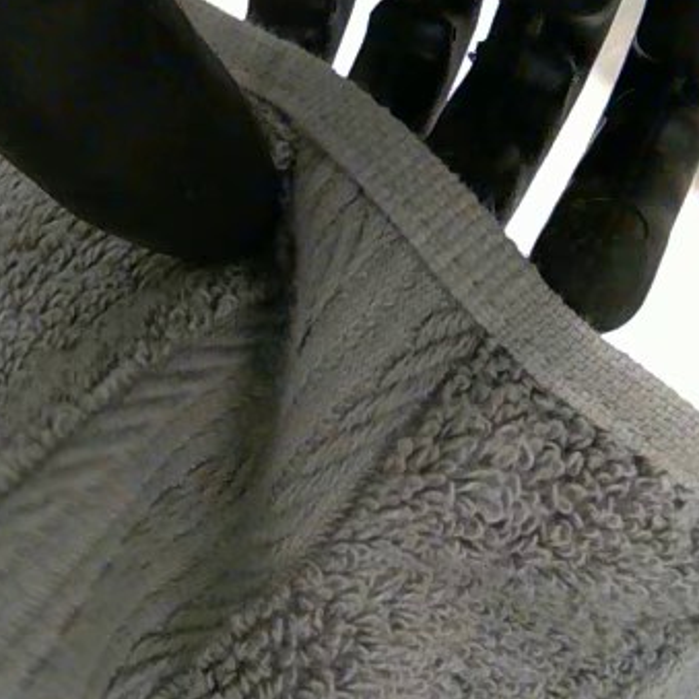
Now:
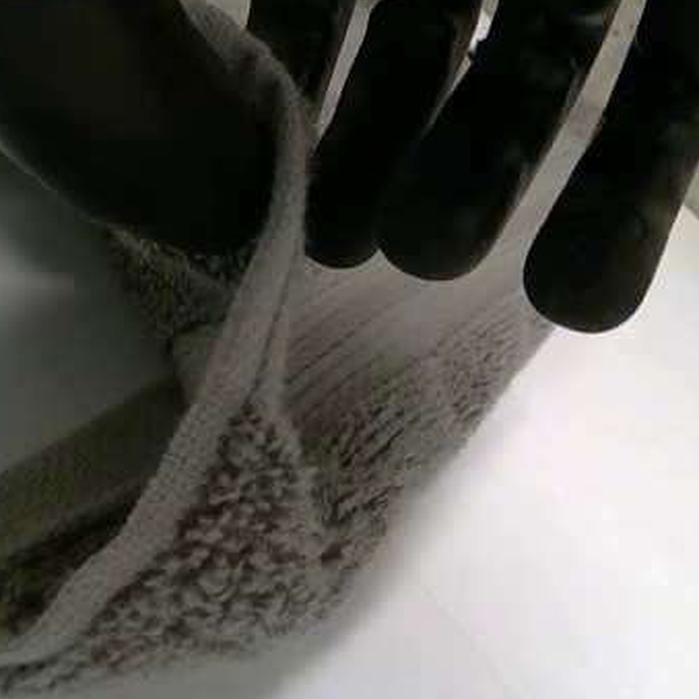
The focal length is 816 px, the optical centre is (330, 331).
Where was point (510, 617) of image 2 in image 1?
out of view
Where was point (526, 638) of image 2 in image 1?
out of view
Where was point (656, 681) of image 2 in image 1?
out of view
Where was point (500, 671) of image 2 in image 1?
out of view
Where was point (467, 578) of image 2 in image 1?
out of view
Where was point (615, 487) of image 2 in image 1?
out of view
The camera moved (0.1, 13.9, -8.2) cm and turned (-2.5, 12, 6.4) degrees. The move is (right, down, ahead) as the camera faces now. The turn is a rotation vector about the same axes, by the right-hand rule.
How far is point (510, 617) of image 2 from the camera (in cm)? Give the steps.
In image 1: out of view, so can't triangulate
Depth ≈ 17.6 cm
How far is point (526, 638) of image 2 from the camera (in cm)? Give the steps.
In image 1: out of view, so can't triangulate
Depth ≈ 17.5 cm
